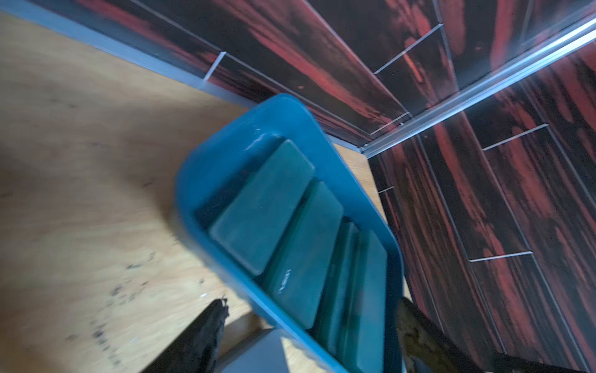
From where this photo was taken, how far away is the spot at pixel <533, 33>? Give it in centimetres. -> 37.5 centimeters.
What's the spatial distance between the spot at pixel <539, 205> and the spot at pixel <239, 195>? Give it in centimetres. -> 60.5 centimeters.
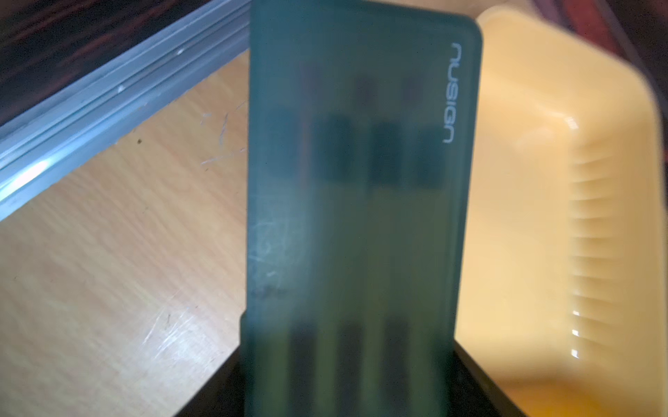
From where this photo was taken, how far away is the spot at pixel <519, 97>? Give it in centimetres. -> 26.6 centimeters.
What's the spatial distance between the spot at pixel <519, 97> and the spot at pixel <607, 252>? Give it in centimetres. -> 18.8 centimeters.
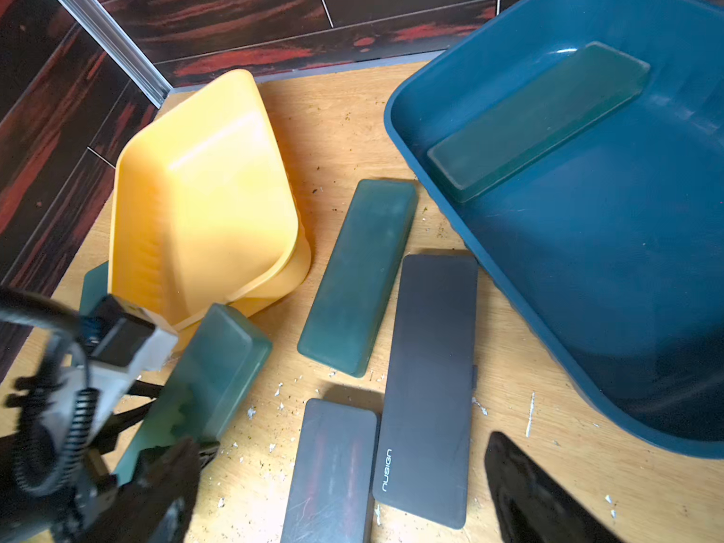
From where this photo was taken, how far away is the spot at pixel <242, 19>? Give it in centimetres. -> 48.7 centimeters.
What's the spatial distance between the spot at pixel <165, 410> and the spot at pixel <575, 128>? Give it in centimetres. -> 44.1 centimeters.
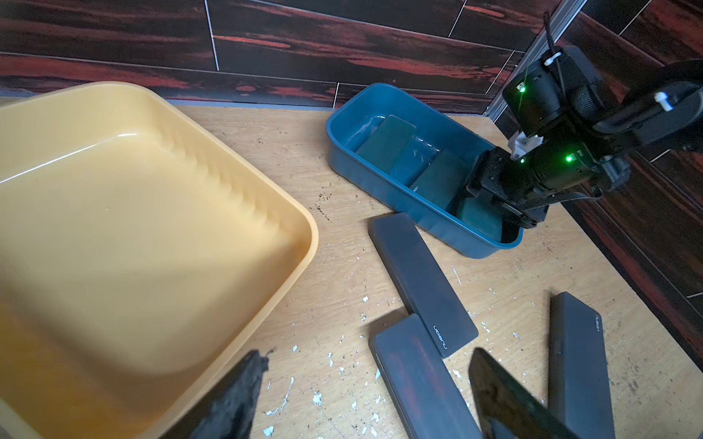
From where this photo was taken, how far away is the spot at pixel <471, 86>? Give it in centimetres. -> 66.1 centimeters.
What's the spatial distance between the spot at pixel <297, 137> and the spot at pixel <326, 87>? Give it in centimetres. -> 14.0 centimeters.
